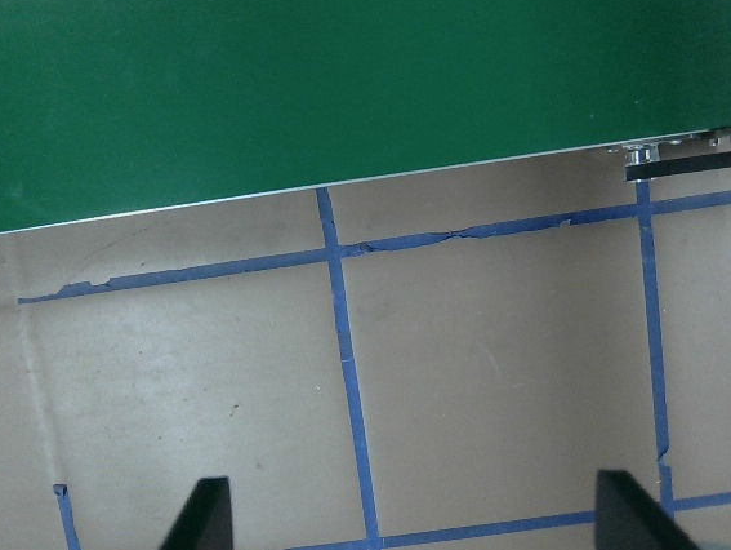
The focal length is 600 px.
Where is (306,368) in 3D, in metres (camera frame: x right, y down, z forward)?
(-0.047, 0.074, 0.475)

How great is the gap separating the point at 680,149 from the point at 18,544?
0.604 m

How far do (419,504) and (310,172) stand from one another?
0.934 feet

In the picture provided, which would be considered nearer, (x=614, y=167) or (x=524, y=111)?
(x=524, y=111)

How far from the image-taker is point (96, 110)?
381 millimetres

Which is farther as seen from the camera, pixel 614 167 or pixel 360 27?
pixel 614 167

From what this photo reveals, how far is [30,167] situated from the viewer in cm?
38.6

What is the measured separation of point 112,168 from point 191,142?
0.054 metres

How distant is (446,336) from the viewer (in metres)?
0.470

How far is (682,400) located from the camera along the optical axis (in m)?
0.474

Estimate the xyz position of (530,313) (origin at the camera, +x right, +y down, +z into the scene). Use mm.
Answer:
(129, 30, 467)

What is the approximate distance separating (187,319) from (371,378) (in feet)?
0.503

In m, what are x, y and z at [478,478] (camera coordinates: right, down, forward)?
(0.092, 0.165, 0.484)

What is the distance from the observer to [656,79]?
1.239 feet

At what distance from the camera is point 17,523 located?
49.6cm

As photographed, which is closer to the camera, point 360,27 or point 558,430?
point 360,27

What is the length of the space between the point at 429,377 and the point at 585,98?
234 mm

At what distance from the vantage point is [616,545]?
133mm

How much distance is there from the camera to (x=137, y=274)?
18.41 inches

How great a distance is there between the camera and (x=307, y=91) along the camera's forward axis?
0.379 m

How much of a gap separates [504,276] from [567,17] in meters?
0.188
